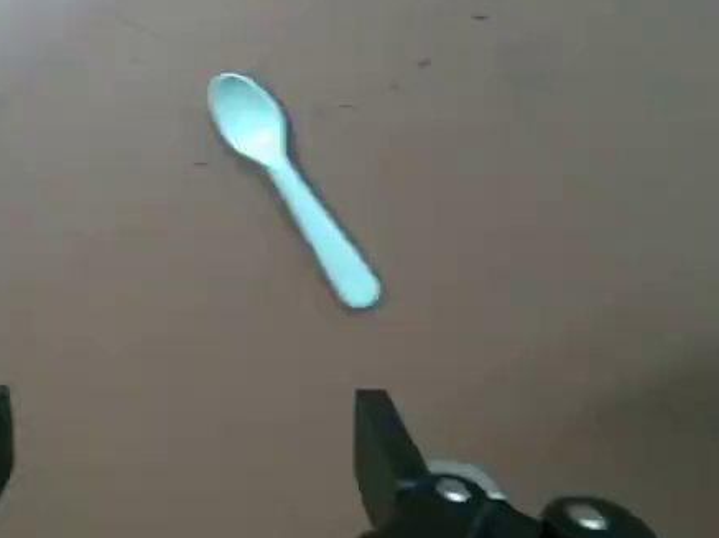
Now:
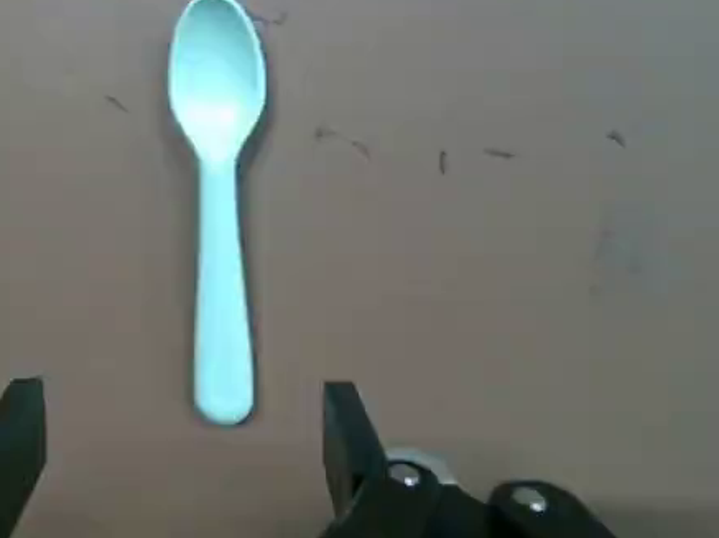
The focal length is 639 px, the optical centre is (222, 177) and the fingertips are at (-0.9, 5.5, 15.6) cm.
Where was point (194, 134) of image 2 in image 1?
[250, 152]
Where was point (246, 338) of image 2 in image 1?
[352, 249]
